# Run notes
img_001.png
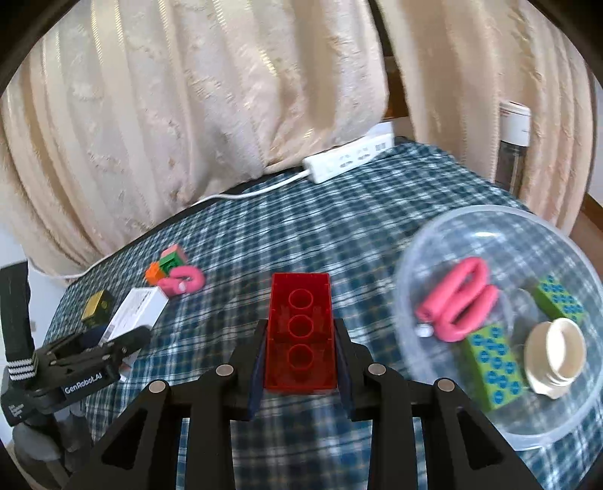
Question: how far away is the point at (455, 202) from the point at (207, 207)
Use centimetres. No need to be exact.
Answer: around 46 cm

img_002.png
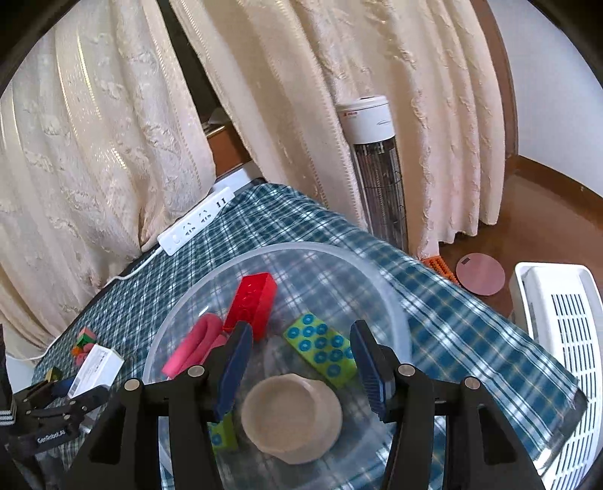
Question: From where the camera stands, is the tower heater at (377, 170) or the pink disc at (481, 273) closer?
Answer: the tower heater

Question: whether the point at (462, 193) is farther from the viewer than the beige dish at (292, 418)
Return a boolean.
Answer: true

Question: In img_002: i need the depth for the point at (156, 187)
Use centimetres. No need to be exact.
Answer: around 44 cm

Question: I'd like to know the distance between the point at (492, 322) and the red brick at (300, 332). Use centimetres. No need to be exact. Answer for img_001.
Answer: around 16 cm

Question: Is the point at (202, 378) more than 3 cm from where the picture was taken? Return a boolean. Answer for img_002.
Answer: true

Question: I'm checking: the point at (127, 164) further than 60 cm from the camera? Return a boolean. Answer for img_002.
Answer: false

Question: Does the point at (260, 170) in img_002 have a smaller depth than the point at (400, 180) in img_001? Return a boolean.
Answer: false

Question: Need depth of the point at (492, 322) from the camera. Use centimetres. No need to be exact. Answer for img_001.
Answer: around 14 cm

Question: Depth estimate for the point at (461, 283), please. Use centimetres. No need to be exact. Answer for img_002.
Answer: around 90 cm

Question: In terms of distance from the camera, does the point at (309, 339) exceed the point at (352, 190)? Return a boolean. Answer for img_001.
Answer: false

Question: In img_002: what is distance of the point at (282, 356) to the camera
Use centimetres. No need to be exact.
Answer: around 18 cm

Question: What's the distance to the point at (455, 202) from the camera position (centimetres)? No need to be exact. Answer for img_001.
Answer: around 25 cm

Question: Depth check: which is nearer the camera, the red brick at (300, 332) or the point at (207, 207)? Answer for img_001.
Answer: the red brick at (300, 332)

